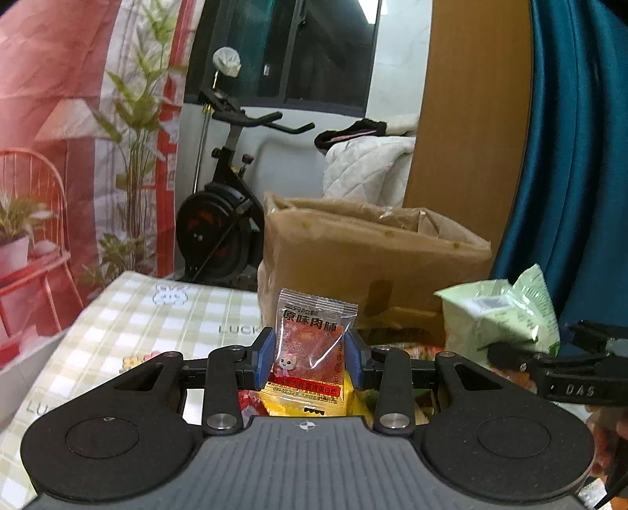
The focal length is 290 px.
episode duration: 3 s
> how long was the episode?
The episode lasted 3 s.
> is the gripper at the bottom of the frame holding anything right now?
Yes, it has a small clear and red snack packet between its blue-tipped fingers.
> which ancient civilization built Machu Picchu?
Machu Picchu was built by the Inca.
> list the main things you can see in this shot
gripper, snack packets, brown box or bag, checked tablecloth, exercise bike, teal curtain, window, second gripper, printed backdrop
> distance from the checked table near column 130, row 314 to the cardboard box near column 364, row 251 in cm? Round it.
43 cm
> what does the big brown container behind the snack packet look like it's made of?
It looks like brown paper or cardboard.
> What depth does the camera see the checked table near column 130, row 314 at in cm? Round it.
45 cm
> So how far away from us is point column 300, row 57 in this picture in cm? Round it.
137 cm
